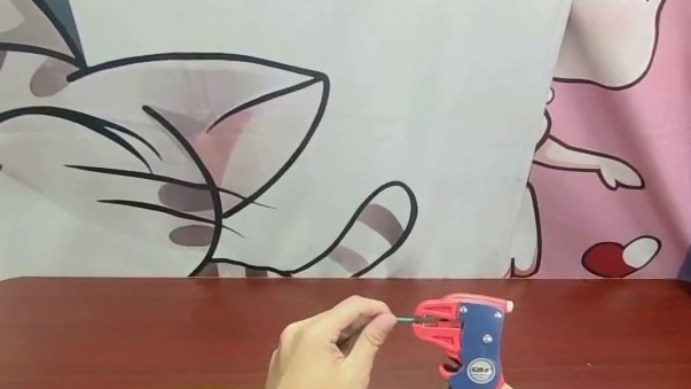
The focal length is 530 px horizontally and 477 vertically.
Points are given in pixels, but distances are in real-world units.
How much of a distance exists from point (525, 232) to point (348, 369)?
0.43 meters

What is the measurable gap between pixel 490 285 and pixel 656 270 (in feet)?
0.83

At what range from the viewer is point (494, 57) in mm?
583

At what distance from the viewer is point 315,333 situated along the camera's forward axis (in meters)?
0.37

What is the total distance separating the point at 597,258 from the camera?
0.73m

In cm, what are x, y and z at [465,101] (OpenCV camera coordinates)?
(13.7, -11.7, 61.1)

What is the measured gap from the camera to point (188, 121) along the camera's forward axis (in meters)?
0.63

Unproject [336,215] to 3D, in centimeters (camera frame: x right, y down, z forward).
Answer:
(-1.1, 3.0, 69.3)

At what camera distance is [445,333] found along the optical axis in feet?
1.24

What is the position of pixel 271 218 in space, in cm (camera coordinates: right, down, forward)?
(-9.4, 3.5, 70.0)

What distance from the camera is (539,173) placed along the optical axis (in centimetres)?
66.5

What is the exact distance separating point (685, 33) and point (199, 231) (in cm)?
63.8

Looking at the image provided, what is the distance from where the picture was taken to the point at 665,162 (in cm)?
64.6

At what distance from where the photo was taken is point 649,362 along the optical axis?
593 mm

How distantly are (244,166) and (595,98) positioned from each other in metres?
0.42

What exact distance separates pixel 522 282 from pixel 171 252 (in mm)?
490

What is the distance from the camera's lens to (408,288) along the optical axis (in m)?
0.74

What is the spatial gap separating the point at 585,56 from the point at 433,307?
0.38 m
